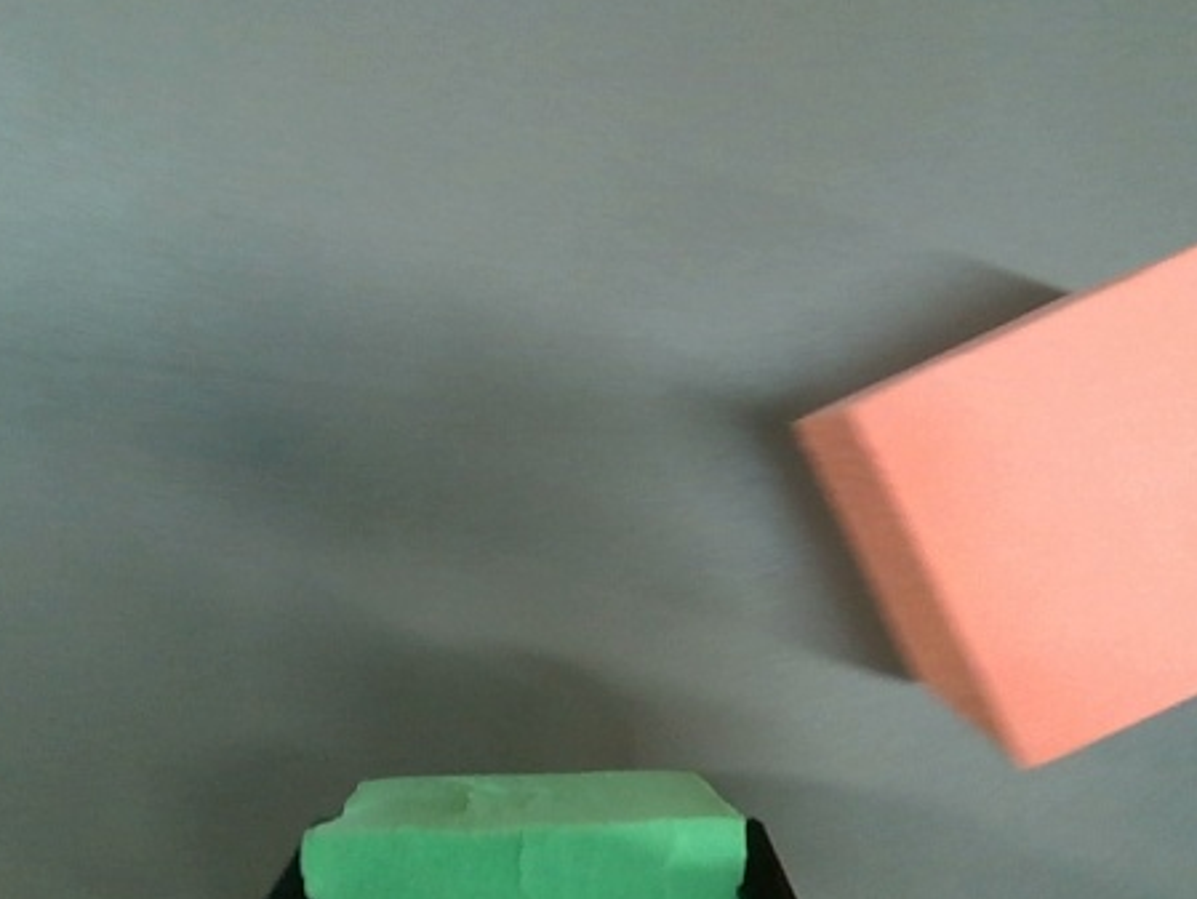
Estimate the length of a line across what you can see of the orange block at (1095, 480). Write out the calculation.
True size ≈ 5.9 cm
Opposite edges: (1022, 320), (1193, 694)
Size in the image = √((1193 - 1022)² + (694 - 320)²) = 411 px
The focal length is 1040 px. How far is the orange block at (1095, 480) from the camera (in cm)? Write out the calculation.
Depth = focal length × true size / size in the image = 1040 × 5.9 / 411 = 14.9 cm
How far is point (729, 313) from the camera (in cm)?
20.9
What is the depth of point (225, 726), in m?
0.217
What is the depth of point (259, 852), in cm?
21.7
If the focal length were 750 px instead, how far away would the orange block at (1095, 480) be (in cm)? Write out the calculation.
Depth = focal length × true size / size in the image = 750 × 5.9 / 411 = 10.8 cm
